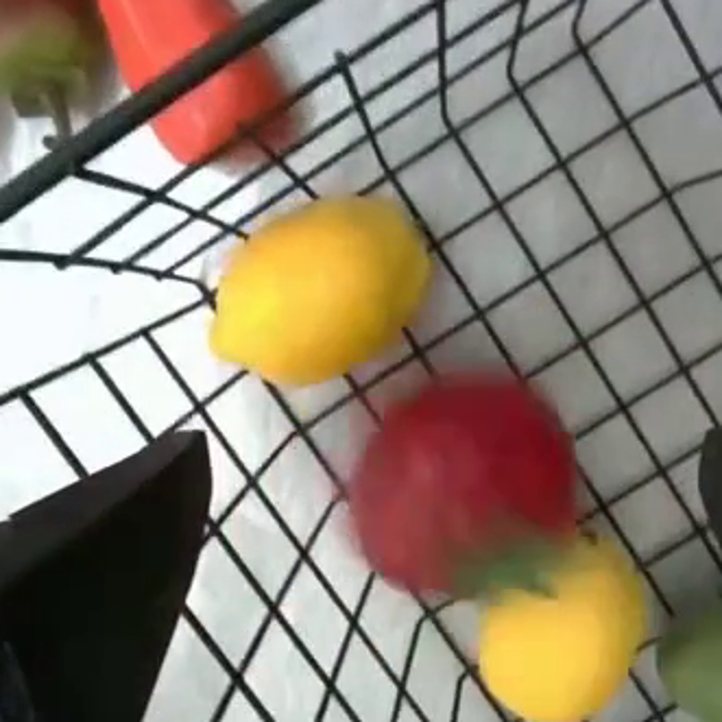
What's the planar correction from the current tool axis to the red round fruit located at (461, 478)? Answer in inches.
0.3 in right / 1.4 in down
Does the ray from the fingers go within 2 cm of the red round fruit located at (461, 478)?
no
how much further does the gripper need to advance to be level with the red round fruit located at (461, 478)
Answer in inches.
2.1 in
